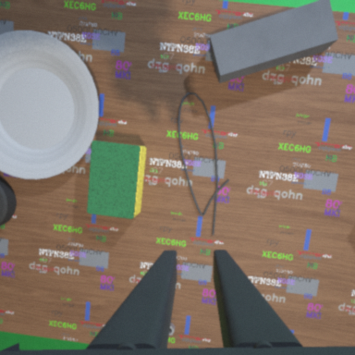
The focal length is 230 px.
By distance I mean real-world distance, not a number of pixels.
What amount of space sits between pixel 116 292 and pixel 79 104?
312 mm

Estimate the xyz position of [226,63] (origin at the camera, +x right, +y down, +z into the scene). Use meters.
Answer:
(0.067, -0.154, 0.301)

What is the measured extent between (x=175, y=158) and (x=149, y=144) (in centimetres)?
4.6

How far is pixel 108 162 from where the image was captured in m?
0.336

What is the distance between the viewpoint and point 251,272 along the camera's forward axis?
36.1 cm

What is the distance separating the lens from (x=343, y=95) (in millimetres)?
315

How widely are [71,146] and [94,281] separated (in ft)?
0.745

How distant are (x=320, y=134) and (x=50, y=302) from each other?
52.4cm

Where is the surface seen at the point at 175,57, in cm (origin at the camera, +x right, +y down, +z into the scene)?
(-0.3, -18.0, 34.4)

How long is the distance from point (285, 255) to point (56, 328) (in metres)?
0.411

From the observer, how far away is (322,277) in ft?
1.136

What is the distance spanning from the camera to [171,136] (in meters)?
0.357

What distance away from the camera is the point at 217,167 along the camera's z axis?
1.154ft

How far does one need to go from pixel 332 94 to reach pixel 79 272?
1.610ft

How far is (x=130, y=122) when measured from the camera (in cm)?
36.3

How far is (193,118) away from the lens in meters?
0.349

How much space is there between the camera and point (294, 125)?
1.080ft

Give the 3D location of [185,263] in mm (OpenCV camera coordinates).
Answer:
(14, 140, 375)
